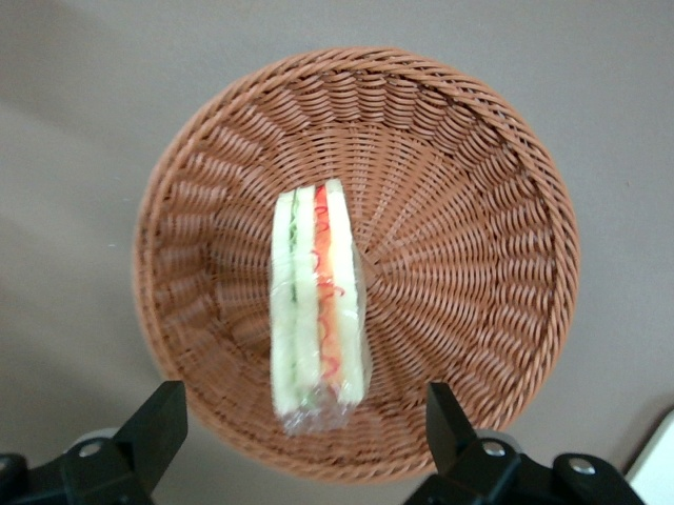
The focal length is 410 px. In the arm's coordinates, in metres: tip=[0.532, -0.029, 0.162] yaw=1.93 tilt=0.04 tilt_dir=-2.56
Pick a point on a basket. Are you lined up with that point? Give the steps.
Basket: at (461, 213)
Spot straight below the gripper: (316, 347)
Gap right in the image ≈ 0.102 m
Gap up in the image ≈ 0.066 m
Image right, in the arm's axes = (cos(yaw), sin(yaw)) = (cos(1.93), sin(1.93)) = (-0.352, 0.936)
Image up, in the arm's axes = (-sin(yaw), cos(yaw)) = (-0.936, -0.352)
Move = gap right * image right + gap up * image up = 0.102 * (-0.352, 0.936) + 0.066 * (-0.936, -0.352) = (-0.098, 0.072) m
New position = tip + move = (0.532, -0.029) + (-0.098, 0.072) = (0.434, 0.043) m
Distance to move = sqrt((-0.098)^2 + 0.072^2) = 0.122 m
Lined up (within 0.02 m)? 0.122 >= 0.02, so no
